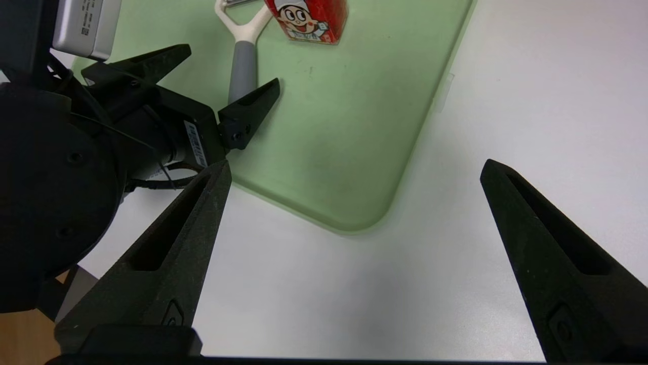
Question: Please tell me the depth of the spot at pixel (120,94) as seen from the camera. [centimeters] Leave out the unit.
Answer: 19.9

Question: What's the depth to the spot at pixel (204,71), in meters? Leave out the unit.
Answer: 0.312

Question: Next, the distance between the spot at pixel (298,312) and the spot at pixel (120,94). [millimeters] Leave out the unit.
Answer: 193

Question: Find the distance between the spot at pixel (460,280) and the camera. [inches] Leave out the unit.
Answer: 8.7

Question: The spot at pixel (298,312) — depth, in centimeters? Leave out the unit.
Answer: 25.2

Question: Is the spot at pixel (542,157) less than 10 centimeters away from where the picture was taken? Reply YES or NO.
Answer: NO.

